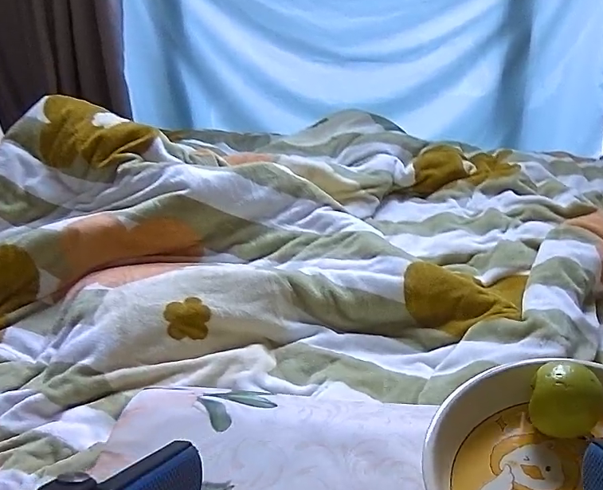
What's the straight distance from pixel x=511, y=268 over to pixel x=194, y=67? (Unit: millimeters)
About 1063 mm, straight-line.

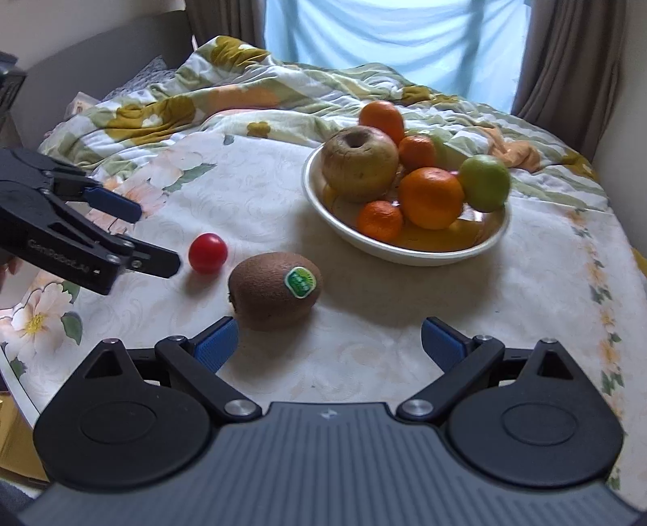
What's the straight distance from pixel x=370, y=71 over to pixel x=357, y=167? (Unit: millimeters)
About 1063 mm, straight-line.

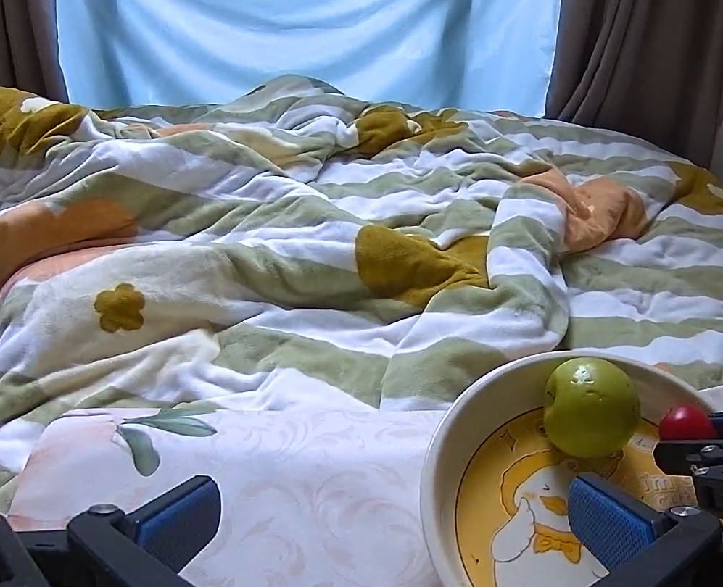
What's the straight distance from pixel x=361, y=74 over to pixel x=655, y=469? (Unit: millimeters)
About 1261 mm, straight-line.

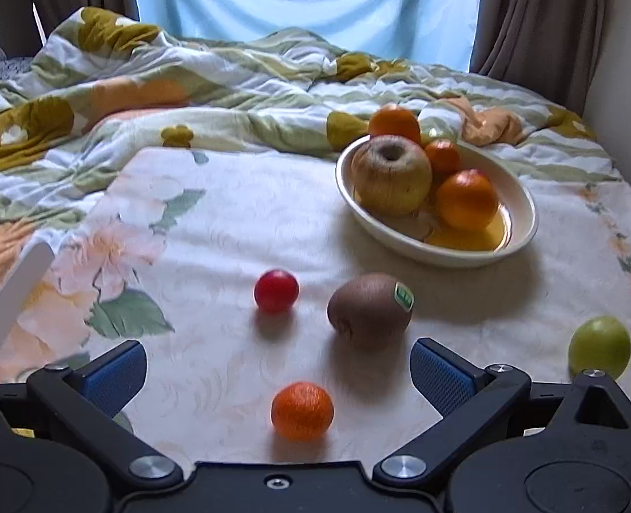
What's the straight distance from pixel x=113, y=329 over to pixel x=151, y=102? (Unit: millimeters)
About 744 mm, straight-line.

